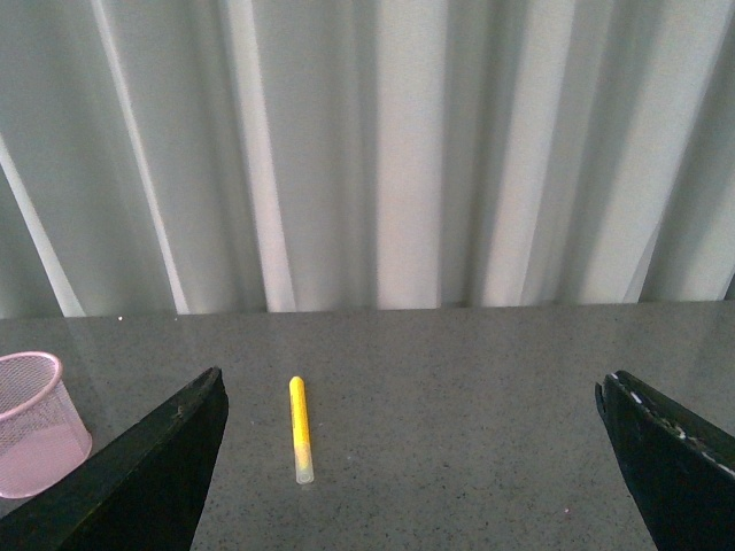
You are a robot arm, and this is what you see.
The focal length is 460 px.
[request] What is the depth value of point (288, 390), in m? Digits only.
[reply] 0.517
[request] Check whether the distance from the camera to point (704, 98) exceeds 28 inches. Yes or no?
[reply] no
